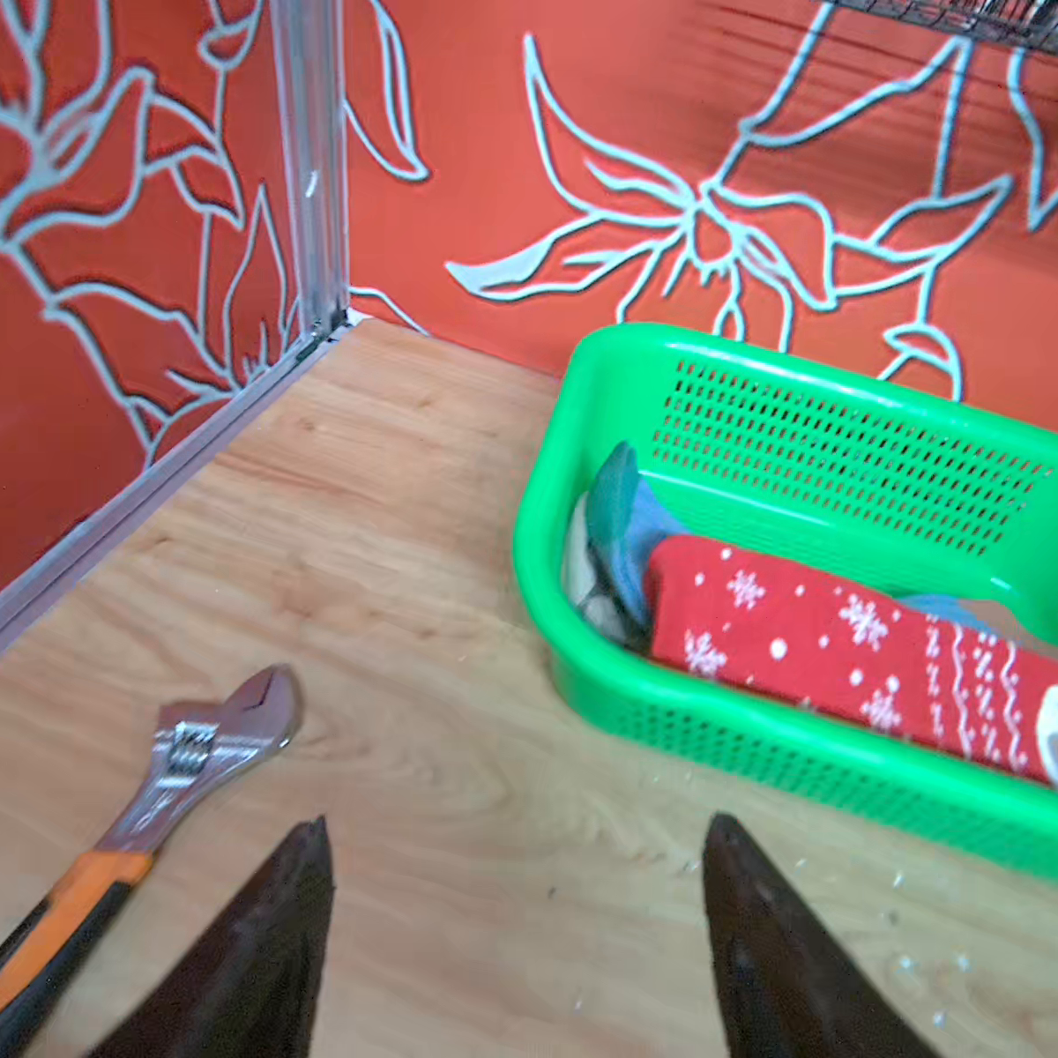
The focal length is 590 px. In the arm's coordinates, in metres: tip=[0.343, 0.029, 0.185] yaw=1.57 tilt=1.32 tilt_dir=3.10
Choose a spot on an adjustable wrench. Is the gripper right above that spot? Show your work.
Adjustable wrench: at (201, 741)
Going straight down, the gripper lands at: (431, 1048)
Offset right in the picture ≈ -0.106 m
Offset up in the picture ≈ 0.090 m
Picture right, in the arm's axes = (cos(yaw), sin(yaw)) = (cos(1.57), sin(1.57)) = (0.001, 1.000)
Picture up, in the arm's axes = (-sin(yaw), cos(yaw)) = (-1.000, 0.001)
Move = offset right * picture right + offset up * picture up = -0.106 * (0.001, 1.000) + 0.090 * (-1.000, 0.001) = (-0.090, -0.106) m
New position = tip + move = (0.343, 0.029) + (-0.090, -0.106) = (0.253, -0.077) m
Distance to move = sqrt((-0.090)^2 + (-0.106)^2) = 0.139 m
Lined up (within 0.02 m)? 0.139 >= 0.02, so no
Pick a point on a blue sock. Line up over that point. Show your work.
Blue sock: at (623, 514)
Going straight down, the gripper lands at: (431, 1048)
Offset right in the picture ≈ 0.071 m
Offset up in the picture ≈ 0.176 m
Picture right, in the arm's axes = (cos(yaw), sin(yaw)) = (cos(1.57), sin(1.57)) = (0.001, 1.000)
Picture up, in the arm's axes = (-sin(yaw), cos(yaw)) = (-1.000, 0.001)
Move = offset right * picture right + offset up * picture up = 0.071 * (0.001, 1.000) + 0.176 * (-1.000, 0.001) = (-0.176, 0.071) m
New position = tip + move = (0.343, 0.029) + (-0.176, 0.071) = (0.167, 0.100) m
Distance to move = sqrt((-0.176)^2 + 0.071^2) = 0.190 m
Lined up to begin with (within 0.02 m)? 0.190 >= 0.02, so no
